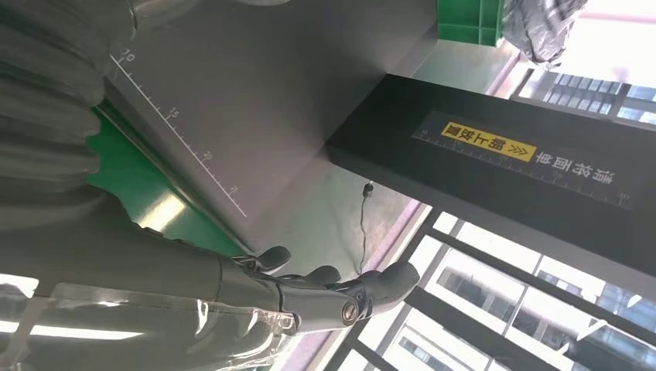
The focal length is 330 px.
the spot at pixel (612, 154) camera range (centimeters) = 29.7
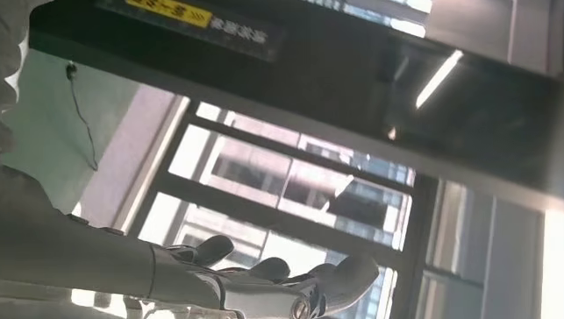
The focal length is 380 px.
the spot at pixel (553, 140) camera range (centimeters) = 37.0
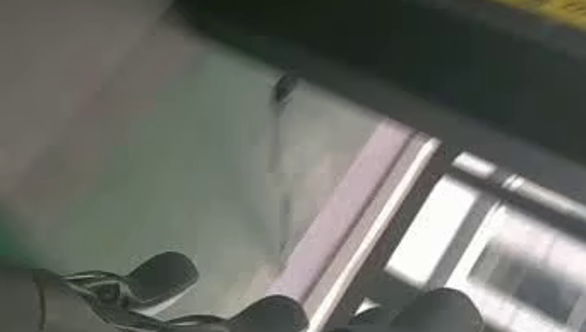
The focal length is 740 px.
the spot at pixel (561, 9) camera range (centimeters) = 34.3
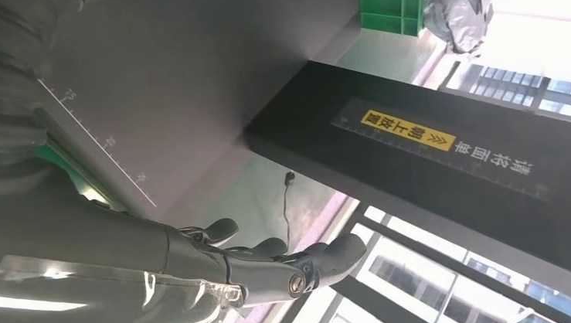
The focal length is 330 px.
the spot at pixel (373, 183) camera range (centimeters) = 32.0
